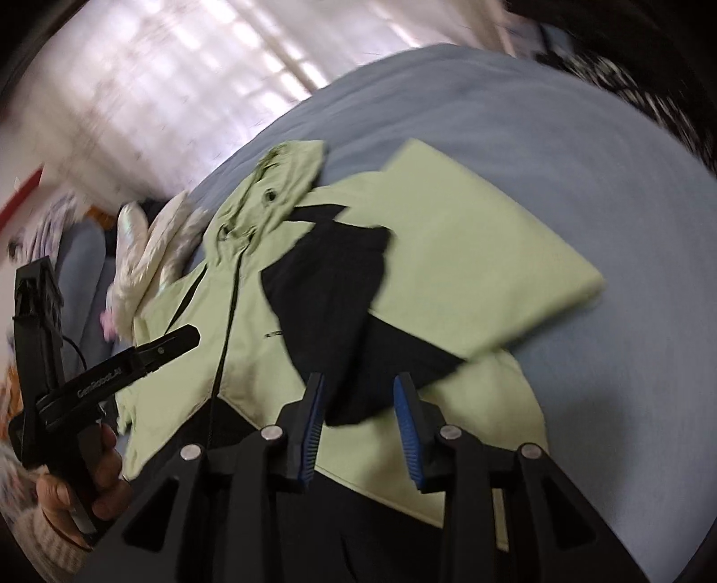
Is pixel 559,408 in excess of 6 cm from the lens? yes
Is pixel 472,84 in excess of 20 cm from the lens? yes
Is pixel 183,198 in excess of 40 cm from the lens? yes
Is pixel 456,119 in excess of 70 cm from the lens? no
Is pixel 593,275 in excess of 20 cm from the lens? no
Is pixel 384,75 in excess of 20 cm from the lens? yes
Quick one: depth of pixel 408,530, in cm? around 10.7 cm
